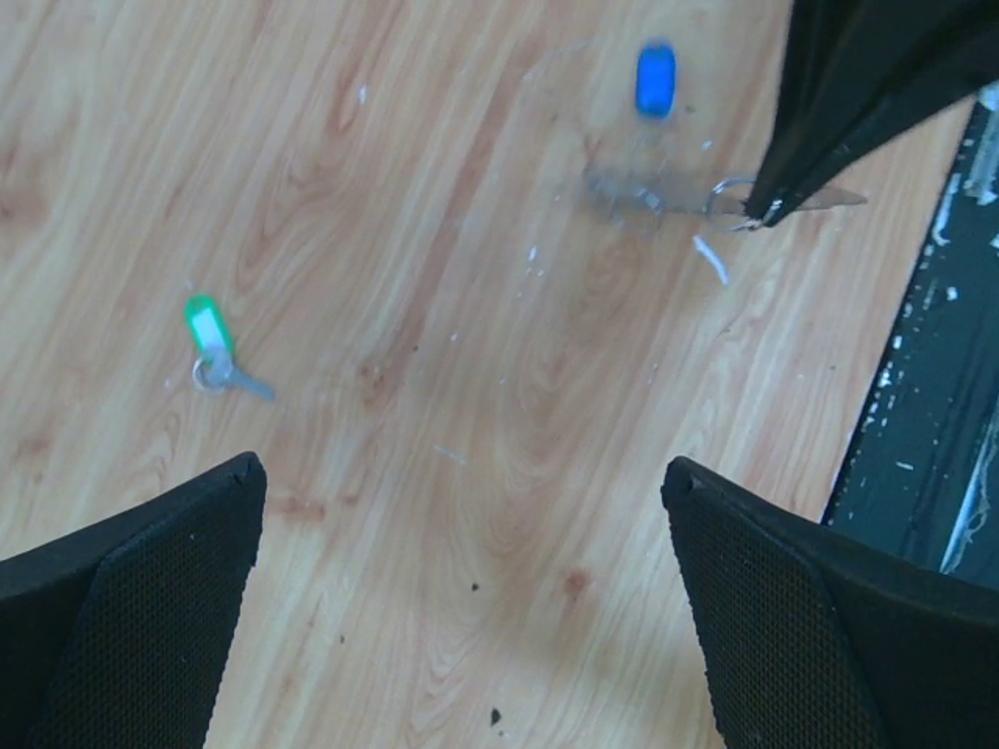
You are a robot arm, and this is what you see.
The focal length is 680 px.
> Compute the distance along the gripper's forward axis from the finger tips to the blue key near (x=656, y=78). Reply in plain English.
Ignoring sideways offset, the blue key near (x=656, y=78) is ahead of the fingertips along the gripper's axis by 32.4 cm.
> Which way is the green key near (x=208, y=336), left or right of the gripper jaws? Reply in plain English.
Horizontally, the green key near (x=208, y=336) is offset from the gripper to the left.
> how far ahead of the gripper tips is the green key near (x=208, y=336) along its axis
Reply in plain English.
The along-axis distance from the fingertips to the green key near (x=208, y=336) works out to 20.7 cm.
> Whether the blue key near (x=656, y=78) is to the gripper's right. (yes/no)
yes
